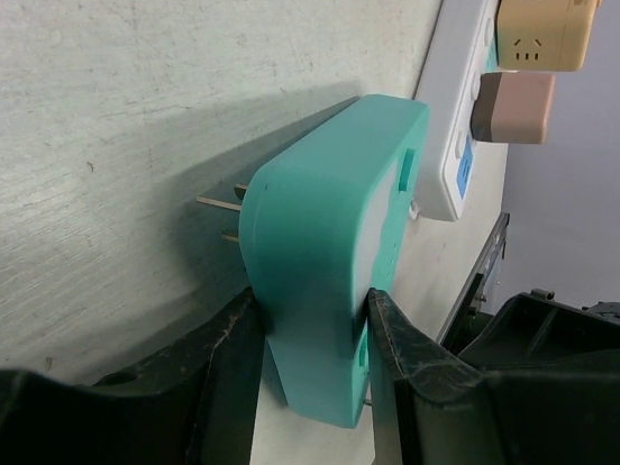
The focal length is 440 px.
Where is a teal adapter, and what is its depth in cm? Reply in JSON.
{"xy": [330, 228], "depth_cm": 10.8}
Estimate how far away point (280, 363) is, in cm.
16.3
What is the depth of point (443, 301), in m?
0.463
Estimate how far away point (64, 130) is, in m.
0.095
